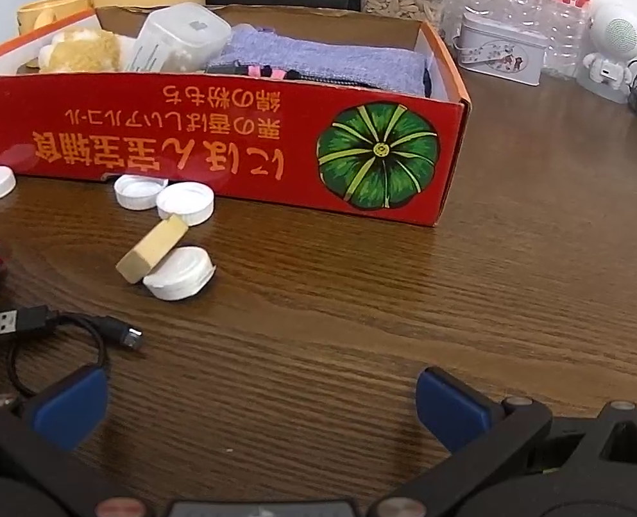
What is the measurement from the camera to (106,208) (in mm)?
242

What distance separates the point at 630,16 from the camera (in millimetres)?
472

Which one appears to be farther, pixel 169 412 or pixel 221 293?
pixel 221 293

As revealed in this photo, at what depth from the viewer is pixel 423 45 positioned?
35.5 centimetres

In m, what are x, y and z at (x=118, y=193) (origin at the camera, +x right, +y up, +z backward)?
(-0.106, 0.035, -0.238)

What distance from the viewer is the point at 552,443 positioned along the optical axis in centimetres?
8.1

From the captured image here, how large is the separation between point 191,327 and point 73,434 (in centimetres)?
8.8

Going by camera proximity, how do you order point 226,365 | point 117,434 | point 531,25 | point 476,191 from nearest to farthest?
point 117,434, point 226,365, point 476,191, point 531,25

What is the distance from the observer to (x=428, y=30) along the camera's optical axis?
348 millimetres

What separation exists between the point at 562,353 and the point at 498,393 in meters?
0.04

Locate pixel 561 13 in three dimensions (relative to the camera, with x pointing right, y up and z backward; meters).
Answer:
(0.329, 0.316, -0.508)

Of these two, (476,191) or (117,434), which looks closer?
(117,434)

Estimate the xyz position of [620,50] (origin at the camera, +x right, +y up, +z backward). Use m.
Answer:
(0.413, 0.272, -0.499)

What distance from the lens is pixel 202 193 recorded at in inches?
9.50

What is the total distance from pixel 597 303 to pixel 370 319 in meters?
0.12

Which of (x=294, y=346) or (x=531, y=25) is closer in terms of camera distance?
(x=294, y=346)

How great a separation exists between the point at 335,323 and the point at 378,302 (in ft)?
0.07

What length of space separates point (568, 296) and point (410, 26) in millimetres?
278

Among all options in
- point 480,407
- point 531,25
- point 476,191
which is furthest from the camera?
point 531,25

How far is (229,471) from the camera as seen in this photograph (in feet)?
0.46

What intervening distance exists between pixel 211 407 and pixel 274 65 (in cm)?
20.0

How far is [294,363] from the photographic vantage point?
0.17 meters

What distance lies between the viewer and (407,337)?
0.622ft
